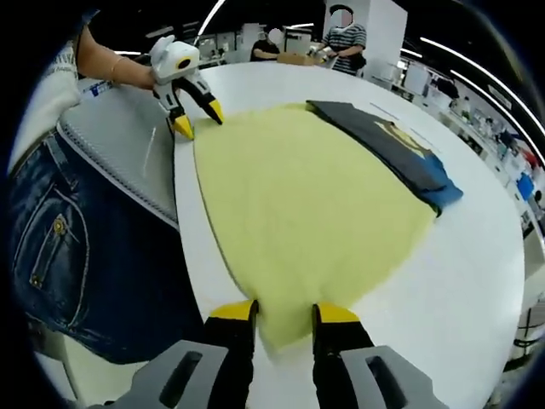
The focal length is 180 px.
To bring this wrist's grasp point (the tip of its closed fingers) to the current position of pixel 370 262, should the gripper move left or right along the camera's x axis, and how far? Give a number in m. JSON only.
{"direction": "right", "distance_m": 0.064}

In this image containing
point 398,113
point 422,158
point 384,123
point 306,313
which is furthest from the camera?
point 398,113

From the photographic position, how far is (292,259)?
5.44 inches

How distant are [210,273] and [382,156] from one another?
0.273m

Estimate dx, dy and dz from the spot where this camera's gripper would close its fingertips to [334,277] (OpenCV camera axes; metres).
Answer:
(0.029, -0.011, 0.003)

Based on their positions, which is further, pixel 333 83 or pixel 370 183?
pixel 333 83

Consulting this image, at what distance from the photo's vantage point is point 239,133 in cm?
25.2

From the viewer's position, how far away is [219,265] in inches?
5.21

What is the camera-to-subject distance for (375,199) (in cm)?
18.2

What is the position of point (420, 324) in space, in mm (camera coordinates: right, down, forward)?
(121, 92, 102)

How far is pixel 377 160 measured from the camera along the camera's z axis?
0.231 meters

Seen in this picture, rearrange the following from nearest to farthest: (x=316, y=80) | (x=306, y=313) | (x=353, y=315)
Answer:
(x=353, y=315) → (x=306, y=313) → (x=316, y=80)

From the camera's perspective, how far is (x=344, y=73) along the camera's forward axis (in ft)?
3.172

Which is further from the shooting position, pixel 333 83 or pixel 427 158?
pixel 333 83

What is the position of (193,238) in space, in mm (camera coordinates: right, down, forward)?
(-77, 17, 145)

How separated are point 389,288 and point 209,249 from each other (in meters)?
0.156

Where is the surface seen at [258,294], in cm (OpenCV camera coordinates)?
(-1.7, 5.4, 12.1)

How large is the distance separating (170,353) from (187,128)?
29.0 centimetres

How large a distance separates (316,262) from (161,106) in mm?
319

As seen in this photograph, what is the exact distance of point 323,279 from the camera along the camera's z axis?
12.9 centimetres

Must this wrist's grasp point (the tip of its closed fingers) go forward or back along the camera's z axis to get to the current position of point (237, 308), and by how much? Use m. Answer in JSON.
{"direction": "back", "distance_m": 0.033}

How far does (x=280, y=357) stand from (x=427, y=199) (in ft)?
0.801

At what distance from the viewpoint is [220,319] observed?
0.265 ft

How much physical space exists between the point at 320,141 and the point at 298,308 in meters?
0.224

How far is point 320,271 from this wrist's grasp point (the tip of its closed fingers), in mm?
25

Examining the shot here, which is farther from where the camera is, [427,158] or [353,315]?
[427,158]

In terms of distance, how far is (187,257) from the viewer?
134mm
